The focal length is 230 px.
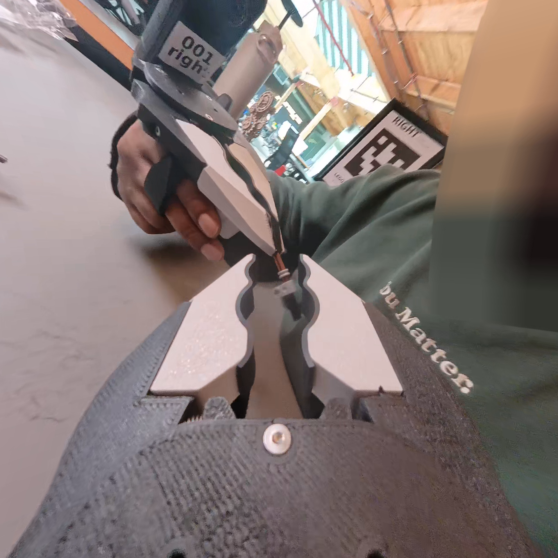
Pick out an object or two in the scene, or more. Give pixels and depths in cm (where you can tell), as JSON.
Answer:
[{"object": "black lego beam", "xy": [294, 307]}, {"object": "small grey bush", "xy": [282, 289], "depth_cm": 14.6}, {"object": "thin brown axle", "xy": [279, 266], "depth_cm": 15.2}, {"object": "framed marker sign", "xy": [383, 154], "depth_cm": 67.7}]

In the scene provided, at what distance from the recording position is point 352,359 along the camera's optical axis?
0.072 metres

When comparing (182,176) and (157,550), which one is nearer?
(157,550)

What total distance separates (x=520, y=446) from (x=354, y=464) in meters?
0.219

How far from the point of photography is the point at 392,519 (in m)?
0.040

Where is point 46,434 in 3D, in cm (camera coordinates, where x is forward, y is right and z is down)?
(11.2, -11.2, 7.5)

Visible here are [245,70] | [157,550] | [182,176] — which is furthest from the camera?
[245,70]

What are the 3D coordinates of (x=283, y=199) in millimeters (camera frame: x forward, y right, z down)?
(396, 8, -134)

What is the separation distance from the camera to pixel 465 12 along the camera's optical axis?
284.0 cm

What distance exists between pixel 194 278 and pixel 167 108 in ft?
0.514

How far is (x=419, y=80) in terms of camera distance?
4.212 m

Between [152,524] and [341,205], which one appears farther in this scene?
[341,205]

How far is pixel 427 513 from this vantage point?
0.134 feet

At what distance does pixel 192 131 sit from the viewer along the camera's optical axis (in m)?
0.149

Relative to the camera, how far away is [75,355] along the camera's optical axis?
14.0 centimetres

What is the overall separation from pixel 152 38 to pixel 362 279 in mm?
290

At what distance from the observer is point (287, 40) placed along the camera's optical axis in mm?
4593

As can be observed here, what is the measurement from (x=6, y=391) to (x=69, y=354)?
28 millimetres
